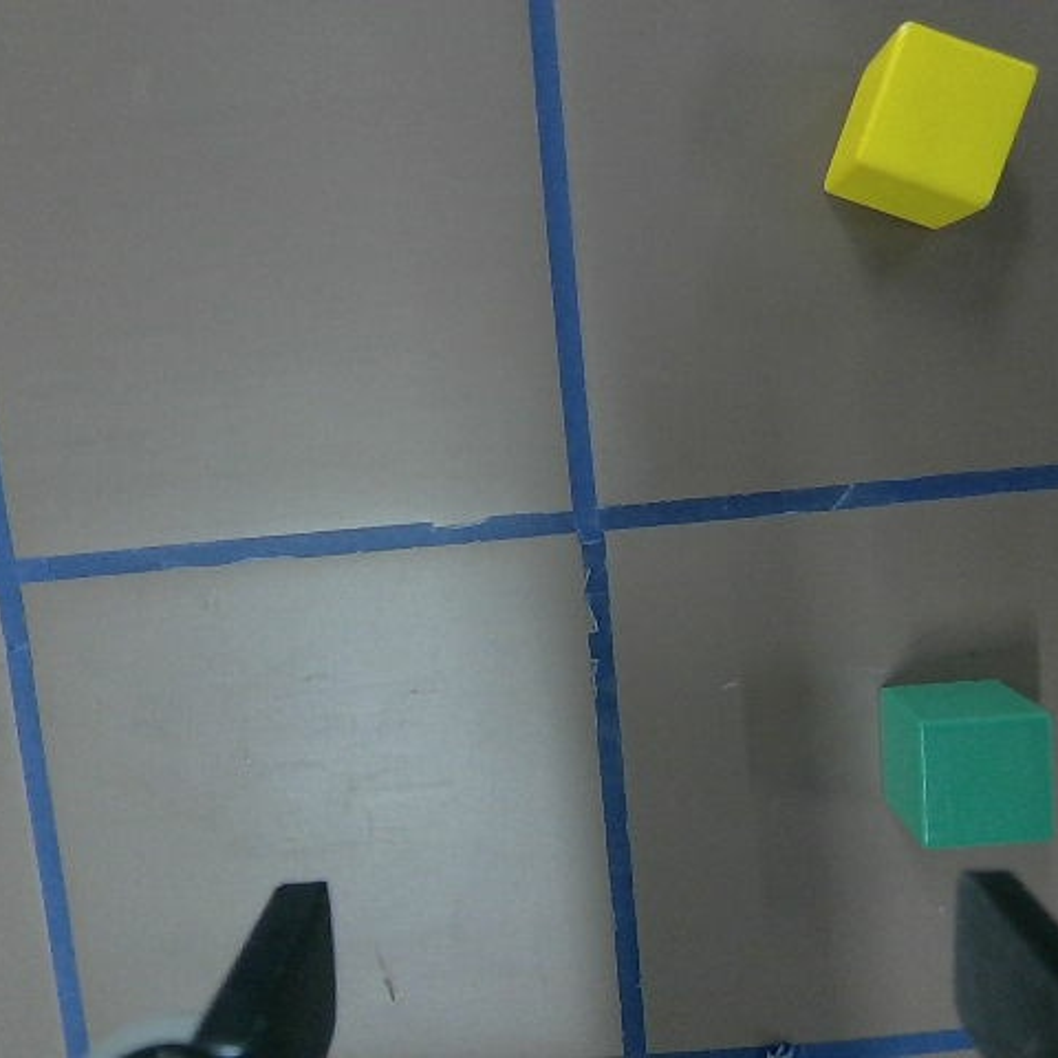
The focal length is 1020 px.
Query: Based on the photo, is the green block seen at x=964, y=748 narrow enough to grip with fingers that open to 31 millimetres? True or false?
Result: False
Query: Must the yellow cube seen at x=940, y=100 go left or right to be in the horizontal centre of the picture?
Result: left
Query: Centring the green block seen at x=964, y=748 horizontally in the frame: does it need to travel right or left?
Result: left
Query: Taking the yellow cube seen at x=940, y=100 as the starting point, is the green block seen at x=964, y=748 up or down in the frame?
Result: down
